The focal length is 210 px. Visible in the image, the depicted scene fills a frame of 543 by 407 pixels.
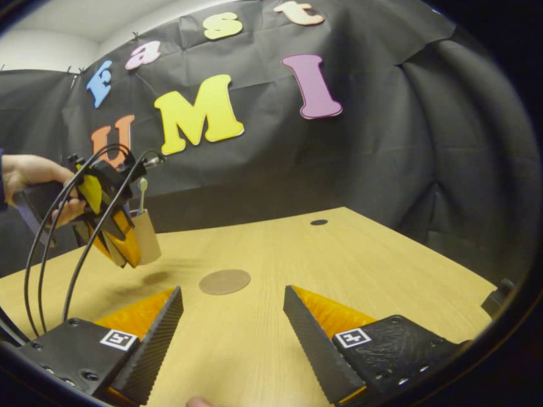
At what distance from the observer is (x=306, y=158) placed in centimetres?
69.2

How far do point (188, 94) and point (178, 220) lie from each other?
1.957 ft

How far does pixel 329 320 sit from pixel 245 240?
0.481 m

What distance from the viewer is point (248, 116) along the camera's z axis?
66.7 cm

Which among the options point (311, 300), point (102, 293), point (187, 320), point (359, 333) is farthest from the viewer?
point (102, 293)

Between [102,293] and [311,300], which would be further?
[102,293]

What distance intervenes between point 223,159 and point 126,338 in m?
0.702

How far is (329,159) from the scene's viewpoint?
0.689 m

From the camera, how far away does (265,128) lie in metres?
0.667

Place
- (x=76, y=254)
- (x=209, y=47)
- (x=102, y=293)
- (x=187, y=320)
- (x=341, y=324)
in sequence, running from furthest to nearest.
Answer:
(x=209, y=47)
(x=76, y=254)
(x=102, y=293)
(x=187, y=320)
(x=341, y=324)

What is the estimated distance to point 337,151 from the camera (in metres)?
0.678

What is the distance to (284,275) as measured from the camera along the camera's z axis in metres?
0.333

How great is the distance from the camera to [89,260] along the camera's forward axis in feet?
1.489

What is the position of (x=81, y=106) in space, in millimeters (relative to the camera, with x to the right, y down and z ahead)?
(-1119, -686, 711)

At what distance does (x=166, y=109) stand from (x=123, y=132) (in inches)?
10.40

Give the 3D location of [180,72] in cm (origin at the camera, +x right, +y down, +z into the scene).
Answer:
(-36.7, -65.5, 66.4)

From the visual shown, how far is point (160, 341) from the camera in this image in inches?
3.11

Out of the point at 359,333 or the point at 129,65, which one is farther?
the point at 129,65

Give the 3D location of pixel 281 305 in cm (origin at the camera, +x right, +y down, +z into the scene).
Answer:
(1.9, 15.4, 24.5)

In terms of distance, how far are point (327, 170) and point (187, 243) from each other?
546mm

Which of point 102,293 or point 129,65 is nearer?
point 102,293

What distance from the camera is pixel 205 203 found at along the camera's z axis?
750 mm

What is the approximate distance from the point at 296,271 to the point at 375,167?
1.804 feet
